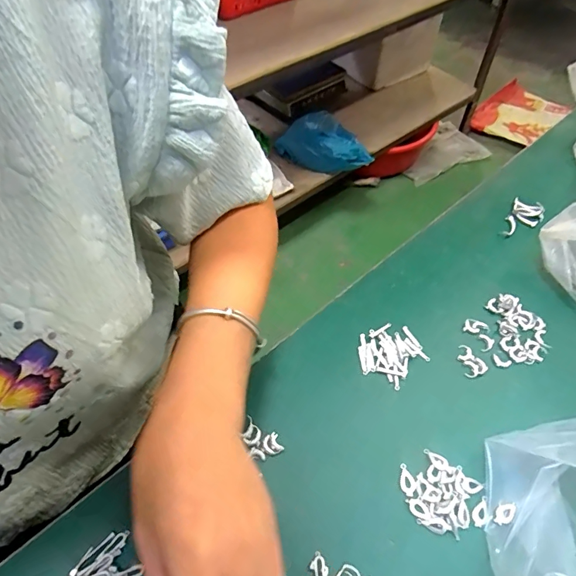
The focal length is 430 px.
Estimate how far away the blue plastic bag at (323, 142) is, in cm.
127.7
